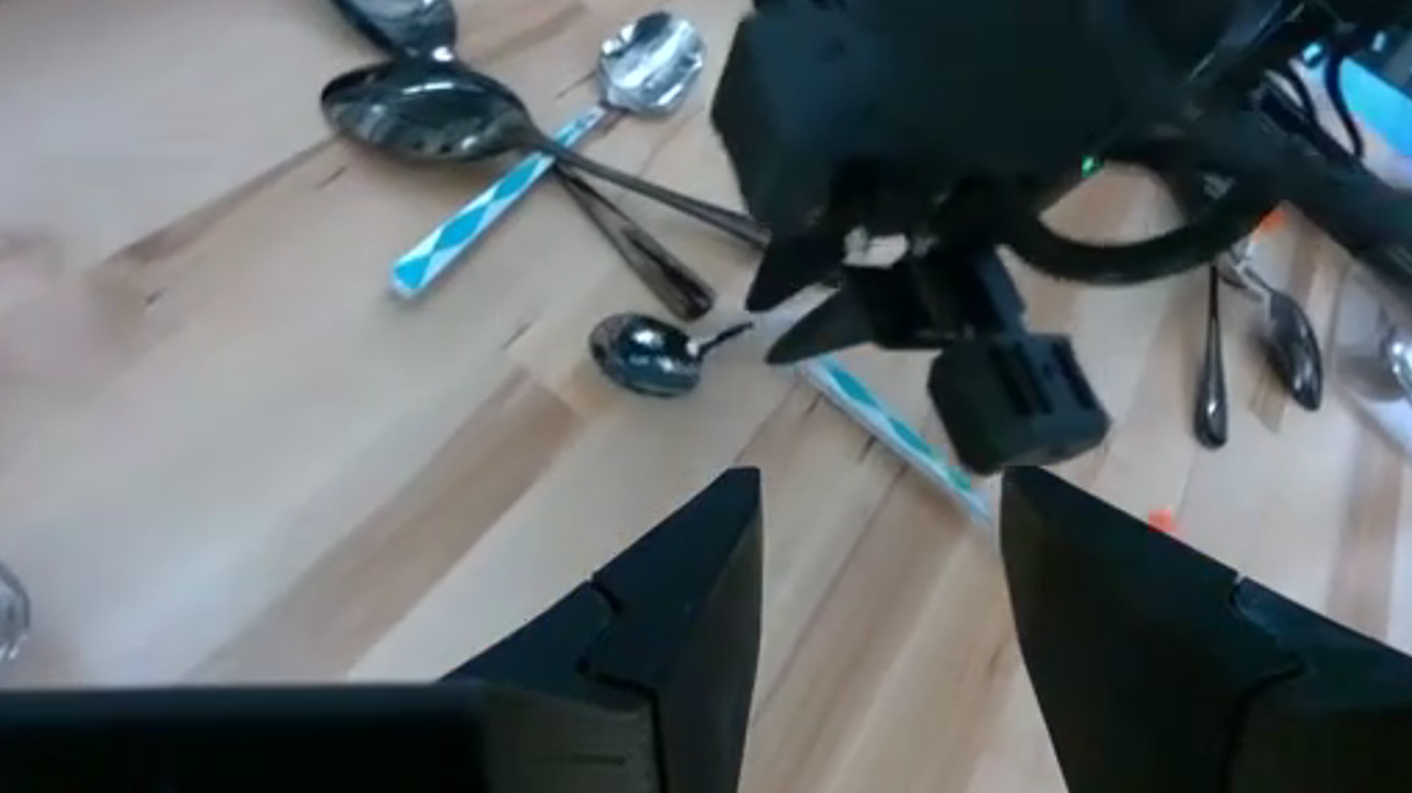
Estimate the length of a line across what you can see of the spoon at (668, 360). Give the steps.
Physical size: about 2.4 cm
Edges: (666, 393), (671, 324)
Apparent size = sqrt((671 - 666)^2 + (393 - 324)^2) = 69 px
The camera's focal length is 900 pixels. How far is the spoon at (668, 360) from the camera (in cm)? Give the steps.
Depth = focal length * physical size / apparent size = 900 * 2.4 / 69 = 31.3 cm
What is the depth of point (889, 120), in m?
0.215
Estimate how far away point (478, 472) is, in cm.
27.5
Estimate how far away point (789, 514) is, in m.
0.319
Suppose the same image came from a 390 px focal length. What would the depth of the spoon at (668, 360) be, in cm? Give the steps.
Depth = focal length * physical size / apparent size = 390 * 2.4 / 69 = 13.6 cm
